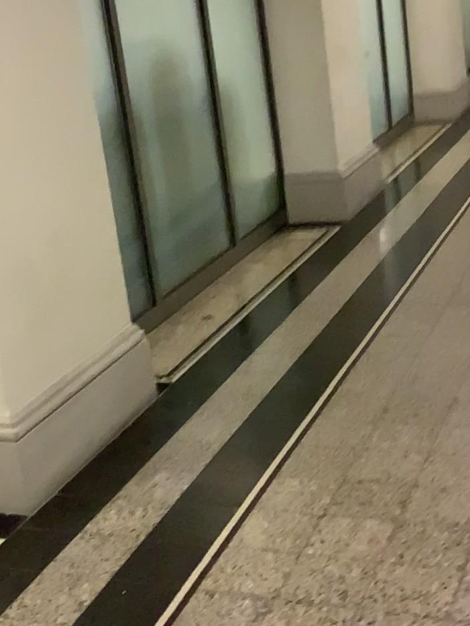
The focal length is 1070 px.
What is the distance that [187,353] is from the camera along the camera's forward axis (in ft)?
14.0

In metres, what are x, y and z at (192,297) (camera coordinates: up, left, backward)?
(0.07, 0.19, -4.85)

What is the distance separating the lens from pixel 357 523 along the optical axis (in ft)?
9.32

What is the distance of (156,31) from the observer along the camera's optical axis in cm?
472

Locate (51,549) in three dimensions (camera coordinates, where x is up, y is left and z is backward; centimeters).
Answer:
(-64, 50, -292)

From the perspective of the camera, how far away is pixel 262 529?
289 cm

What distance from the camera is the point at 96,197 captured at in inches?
140

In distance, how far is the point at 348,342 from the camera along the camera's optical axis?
4.17 m

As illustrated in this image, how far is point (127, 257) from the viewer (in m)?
4.11

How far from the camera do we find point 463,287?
15.1ft

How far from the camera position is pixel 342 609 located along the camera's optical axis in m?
2.48

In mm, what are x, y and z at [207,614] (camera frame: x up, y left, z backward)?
(-699, 66, -2531)
